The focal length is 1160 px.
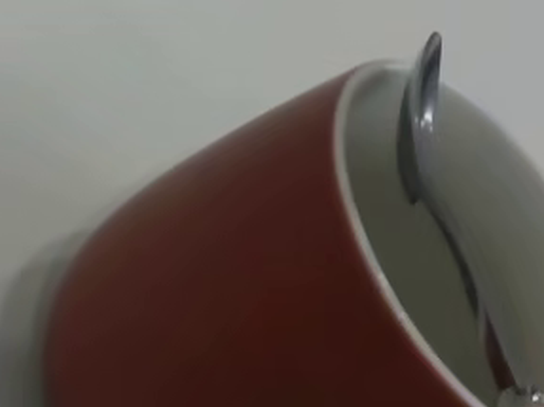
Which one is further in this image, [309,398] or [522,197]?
[522,197]

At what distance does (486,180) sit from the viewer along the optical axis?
0.802ft

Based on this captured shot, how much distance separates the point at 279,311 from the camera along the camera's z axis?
189mm

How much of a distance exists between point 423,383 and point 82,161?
0.131 metres

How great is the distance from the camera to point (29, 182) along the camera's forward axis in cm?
26.7

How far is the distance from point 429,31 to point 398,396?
302 millimetres

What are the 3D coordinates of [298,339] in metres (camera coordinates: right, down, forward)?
(0.004, 0.022, 0.188)

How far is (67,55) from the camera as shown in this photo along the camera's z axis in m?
0.301

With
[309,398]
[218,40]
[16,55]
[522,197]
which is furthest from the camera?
[218,40]

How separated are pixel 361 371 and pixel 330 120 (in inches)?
1.67

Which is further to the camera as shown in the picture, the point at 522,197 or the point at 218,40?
the point at 218,40

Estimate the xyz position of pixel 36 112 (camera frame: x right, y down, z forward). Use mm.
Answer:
(-57, -22, 282)

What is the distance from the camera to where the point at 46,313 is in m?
0.249

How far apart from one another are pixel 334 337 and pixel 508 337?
2.43 inches

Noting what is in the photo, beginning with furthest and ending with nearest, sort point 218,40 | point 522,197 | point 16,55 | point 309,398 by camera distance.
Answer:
point 218,40 → point 16,55 → point 522,197 → point 309,398

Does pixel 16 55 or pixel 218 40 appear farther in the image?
pixel 218 40

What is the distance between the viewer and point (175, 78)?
0.331 metres

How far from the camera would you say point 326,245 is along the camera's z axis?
0.185 meters

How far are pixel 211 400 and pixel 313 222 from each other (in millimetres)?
37

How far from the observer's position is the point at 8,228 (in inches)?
10.05

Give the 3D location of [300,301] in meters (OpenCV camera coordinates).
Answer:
(0.005, 0.016, 0.187)

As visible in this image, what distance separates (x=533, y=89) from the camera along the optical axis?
1.680 ft

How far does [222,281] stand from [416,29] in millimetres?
281
